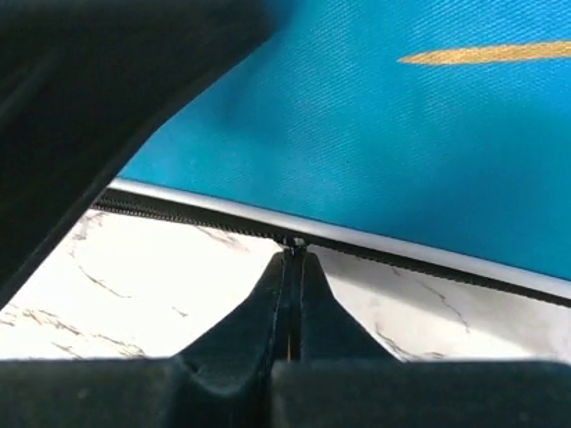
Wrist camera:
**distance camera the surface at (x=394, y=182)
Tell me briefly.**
Roughly 11.0 cm from the viewpoint.

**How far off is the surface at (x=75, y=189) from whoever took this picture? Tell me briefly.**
9.7 cm from the camera.

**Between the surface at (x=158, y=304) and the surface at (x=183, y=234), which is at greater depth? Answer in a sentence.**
I think the surface at (x=158, y=304).

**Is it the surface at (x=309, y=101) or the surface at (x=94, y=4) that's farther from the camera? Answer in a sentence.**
I'd go with the surface at (x=309, y=101).

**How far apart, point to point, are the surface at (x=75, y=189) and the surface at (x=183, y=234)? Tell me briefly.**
Estimated: 8.2 cm.

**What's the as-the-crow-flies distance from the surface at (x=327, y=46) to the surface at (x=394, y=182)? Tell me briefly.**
Around 3.0 cm, point to point.

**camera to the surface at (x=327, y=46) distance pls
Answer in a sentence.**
That's 10.3 cm.

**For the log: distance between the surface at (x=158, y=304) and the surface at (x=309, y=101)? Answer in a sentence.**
My estimate is 12.6 cm.

